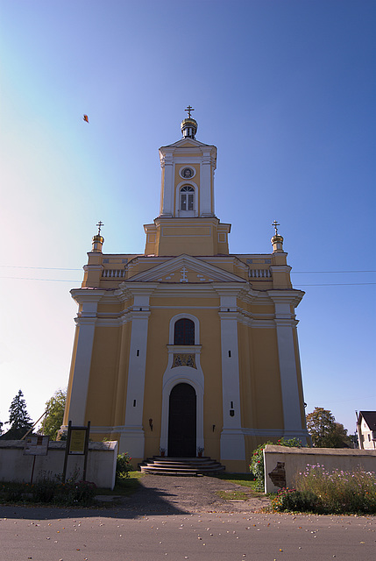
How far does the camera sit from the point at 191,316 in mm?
22453

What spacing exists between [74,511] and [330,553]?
18.3ft

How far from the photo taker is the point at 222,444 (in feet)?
64.2

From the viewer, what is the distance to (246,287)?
2289 cm

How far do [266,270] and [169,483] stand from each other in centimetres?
1398

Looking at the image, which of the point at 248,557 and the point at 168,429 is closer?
the point at 248,557

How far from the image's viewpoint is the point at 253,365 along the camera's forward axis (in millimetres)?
22500

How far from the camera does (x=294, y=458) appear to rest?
11.2m

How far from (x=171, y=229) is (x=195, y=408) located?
35.8 feet

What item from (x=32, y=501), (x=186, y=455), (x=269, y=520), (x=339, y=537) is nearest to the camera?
(x=339, y=537)

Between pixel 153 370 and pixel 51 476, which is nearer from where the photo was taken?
pixel 51 476

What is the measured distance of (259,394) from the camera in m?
22.0

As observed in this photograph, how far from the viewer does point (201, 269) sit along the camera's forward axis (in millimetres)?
23375

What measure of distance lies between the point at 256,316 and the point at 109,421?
9726 millimetres

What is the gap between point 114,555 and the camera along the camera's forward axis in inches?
229

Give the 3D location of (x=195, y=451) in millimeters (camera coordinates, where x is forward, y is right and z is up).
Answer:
(19984, 341, -8325)

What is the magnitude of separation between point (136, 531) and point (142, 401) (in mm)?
13581

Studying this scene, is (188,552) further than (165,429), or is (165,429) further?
(165,429)

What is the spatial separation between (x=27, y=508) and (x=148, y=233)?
19.3 meters

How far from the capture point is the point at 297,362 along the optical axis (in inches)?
889

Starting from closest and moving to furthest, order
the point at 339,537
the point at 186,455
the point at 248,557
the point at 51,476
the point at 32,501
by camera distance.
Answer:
the point at 248,557 → the point at 339,537 → the point at 32,501 → the point at 51,476 → the point at 186,455

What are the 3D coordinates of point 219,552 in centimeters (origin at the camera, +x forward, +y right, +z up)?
(606, 47, -401)

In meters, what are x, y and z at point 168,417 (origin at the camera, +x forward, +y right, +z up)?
(20.45, -0.96, -6.82)
